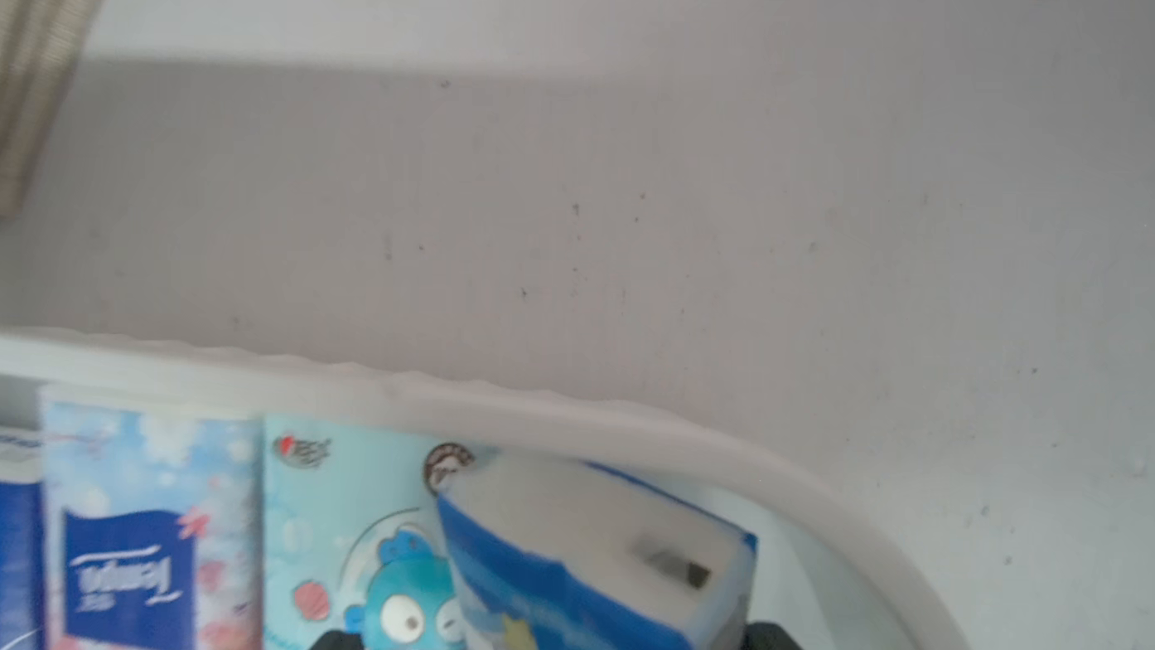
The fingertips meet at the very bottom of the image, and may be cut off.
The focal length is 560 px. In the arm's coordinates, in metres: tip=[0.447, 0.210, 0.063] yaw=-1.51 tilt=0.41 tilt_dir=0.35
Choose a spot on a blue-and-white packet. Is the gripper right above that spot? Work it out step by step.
Blue-and-white packet: pixel (598, 586)
Spot straight below the gripper: (530, 645)
Gap right in the image ≈ 0.010 m
Gap up in the image ≈ 0.021 m
Image right, in the arm's axes = (cos(yaw), sin(yaw)) = (cos(-1.51), sin(-1.51)) = (0.061, -0.998)
Image up, in the arm's axes = (-sin(yaw), cos(yaw)) = (0.998, 0.061)
Move = gap right · image right + gap up · image up = 0.010 · (0.061, -0.998) + 0.021 · (0.998, 0.061) = (0.022, -0.009) m
Target = tip + move = (0.447, 0.210) + (0.022, -0.009) = (0.469, 0.201) m
Distance to move = √(0.022² + (-0.009)²) = 0.024 m
Lined up (within 0.02 m)? 0.024 ≥ 0.02, so no
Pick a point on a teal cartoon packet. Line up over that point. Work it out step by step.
Teal cartoon packet: pixel (356, 541)
Spot straight below the gripper: (530, 645)
Gap right in the image ≈ -0.033 m
Gap up in the image ≈ 0.012 m
Image right, in the arm's axes = (cos(yaw), sin(yaw)) = (cos(-1.51), sin(-1.51)) = (0.061, -0.998)
Image up, in the arm's axes = (-sin(yaw), cos(yaw)) = (0.998, 0.061)
Move = gap right · image right + gap up · image up = -0.033 · (0.061, -0.998) + 0.012 · (0.998, 0.061) = (0.010, 0.034) m
Target = tip + move = (0.447, 0.210) + (0.010, 0.034) = (0.457, 0.244) m
Distance to move = √(0.010² + 0.034²) = 0.035 m
Already lined up (within 0.02 m)? 0.035 ≥ 0.02, so no
